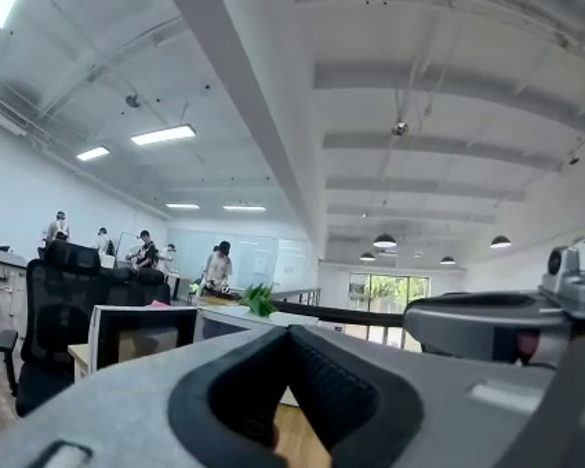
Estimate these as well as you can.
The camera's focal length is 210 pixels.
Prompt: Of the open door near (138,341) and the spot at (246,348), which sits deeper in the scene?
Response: The open door near (138,341) is deeper.

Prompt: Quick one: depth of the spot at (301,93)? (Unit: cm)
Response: 205.0 cm from the camera.

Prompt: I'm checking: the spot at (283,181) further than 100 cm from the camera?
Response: yep

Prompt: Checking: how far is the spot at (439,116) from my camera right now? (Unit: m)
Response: Around 2.549 m.

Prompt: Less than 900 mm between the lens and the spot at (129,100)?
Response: nope

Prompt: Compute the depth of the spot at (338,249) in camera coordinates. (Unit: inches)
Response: It's roughly 243.6 in from the lens.

